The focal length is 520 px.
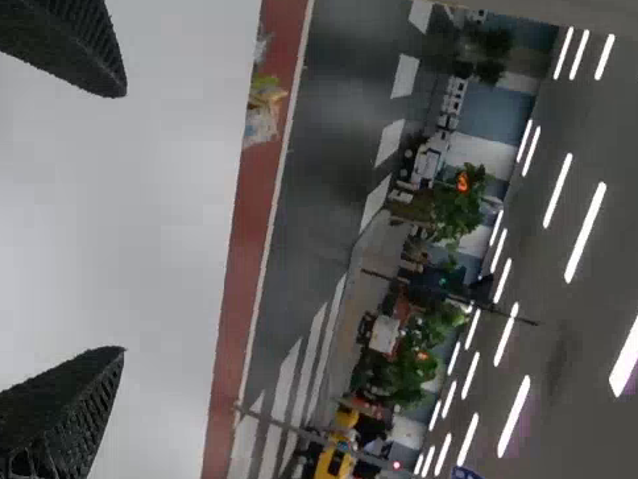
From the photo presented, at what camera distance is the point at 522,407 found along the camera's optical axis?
5.965 meters

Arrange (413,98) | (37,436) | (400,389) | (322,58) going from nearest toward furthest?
(37,436), (322,58), (413,98), (400,389)

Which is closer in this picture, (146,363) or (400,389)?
(146,363)

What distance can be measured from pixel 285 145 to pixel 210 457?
213.6 centimetres

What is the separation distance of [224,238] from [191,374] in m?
0.156

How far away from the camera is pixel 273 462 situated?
5.552 meters

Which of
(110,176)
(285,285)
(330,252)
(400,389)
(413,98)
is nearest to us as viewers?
(110,176)

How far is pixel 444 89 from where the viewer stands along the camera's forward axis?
10265mm

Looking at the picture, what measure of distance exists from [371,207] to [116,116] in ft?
22.717

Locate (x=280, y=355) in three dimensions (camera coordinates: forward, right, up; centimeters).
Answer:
(459.4, -33.9, -101.7)

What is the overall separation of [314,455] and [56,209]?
24.353 ft

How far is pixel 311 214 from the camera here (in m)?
4.252

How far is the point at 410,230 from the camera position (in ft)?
31.349

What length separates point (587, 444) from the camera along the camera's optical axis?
13.553ft

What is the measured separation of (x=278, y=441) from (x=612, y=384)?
3.294 meters

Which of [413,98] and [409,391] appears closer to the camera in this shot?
[413,98]

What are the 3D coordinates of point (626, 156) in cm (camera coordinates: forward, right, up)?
(503.5, 306.7, 82.7)

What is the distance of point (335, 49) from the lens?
3626mm

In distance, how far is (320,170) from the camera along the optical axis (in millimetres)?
4156

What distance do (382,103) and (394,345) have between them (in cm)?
523.3

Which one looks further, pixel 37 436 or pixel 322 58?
pixel 322 58

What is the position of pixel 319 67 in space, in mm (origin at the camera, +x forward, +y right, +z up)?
(3417, 6, 1146)

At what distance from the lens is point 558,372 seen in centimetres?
520.7
